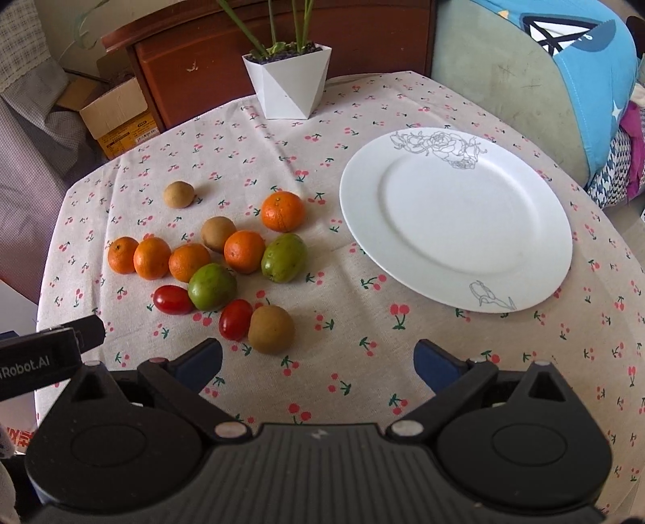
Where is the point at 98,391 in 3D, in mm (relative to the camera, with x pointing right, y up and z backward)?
(-64, -35, -65)

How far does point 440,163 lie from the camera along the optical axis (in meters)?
0.250

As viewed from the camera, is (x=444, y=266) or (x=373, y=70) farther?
(x=373, y=70)

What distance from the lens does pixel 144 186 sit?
28.2 centimetres

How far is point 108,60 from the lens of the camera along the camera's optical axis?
1.480 feet

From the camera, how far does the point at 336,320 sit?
18.4 cm

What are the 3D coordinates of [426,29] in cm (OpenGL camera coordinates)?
(17.3, 38.5, -34.0)

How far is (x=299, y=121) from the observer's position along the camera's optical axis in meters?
0.328

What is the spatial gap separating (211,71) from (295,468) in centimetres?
41.4

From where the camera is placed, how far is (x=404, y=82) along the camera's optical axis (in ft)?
1.230

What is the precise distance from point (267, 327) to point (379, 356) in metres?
0.067

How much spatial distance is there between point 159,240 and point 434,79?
506 mm

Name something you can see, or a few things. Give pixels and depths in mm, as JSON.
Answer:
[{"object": "plant pot", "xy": [287, 82], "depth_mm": 279}, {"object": "brown fruit", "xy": [271, 329], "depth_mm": 162}, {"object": "red tomatoe", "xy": [235, 319], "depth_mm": 173}, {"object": "white plate", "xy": [455, 225], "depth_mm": 211}, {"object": "counter", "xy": [403, 362], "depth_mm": 166}]

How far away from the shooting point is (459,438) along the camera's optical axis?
50mm

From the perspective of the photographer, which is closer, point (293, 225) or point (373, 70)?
point (293, 225)

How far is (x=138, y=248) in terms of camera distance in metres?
0.193

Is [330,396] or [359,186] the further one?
[359,186]

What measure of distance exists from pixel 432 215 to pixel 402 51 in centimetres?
34.3
